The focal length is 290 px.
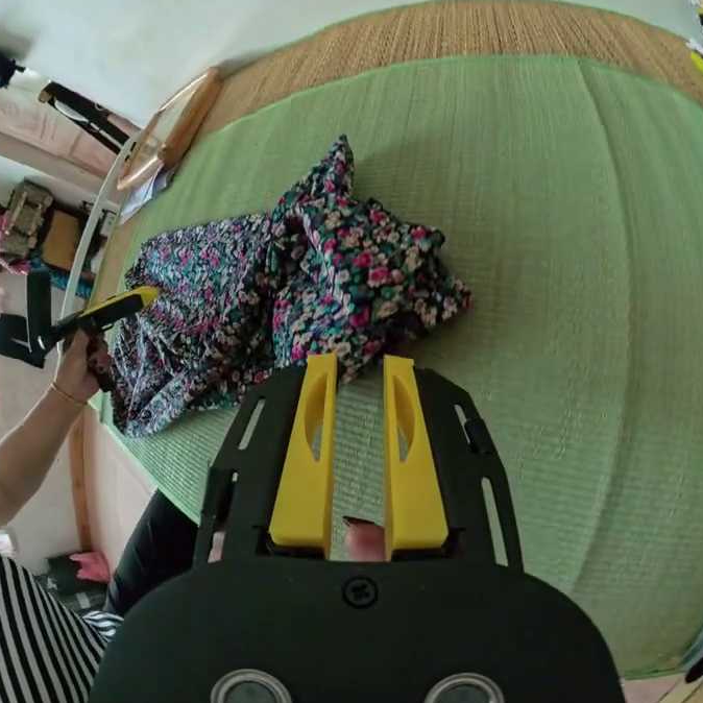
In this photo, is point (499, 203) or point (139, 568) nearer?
point (499, 203)

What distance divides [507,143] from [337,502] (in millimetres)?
389

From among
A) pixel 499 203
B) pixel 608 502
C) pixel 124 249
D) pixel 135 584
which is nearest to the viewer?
pixel 608 502

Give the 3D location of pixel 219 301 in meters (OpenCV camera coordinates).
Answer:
(-0.176, -0.067, 0.369)

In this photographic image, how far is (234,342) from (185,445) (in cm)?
19.7

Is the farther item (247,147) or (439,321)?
(247,147)

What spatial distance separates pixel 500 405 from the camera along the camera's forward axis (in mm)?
209

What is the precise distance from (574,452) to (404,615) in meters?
0.21

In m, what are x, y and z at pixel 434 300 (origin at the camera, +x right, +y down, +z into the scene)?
(0.063, -0.039, 0.218)

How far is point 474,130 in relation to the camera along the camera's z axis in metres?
0.25

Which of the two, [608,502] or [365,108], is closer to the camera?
[608,502]

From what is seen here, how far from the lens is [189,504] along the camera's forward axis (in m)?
0.35

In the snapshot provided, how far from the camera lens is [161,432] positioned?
1.328 ft

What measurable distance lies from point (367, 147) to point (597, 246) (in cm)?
27.0

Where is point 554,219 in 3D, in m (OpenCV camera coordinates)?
(0.172, -0.115, 0.202)

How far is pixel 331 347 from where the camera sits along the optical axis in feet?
0.69

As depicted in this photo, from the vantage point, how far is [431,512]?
0.06m

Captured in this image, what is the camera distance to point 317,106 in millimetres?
362

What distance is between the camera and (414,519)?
6.1 cm

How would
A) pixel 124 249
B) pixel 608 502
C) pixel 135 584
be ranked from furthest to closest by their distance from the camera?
pixel 124 249 > pixel 135 584 > pixel 608 502

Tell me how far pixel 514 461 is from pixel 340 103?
0.49 metres

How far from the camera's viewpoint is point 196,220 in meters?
0.46

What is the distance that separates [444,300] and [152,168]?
0.76 meters
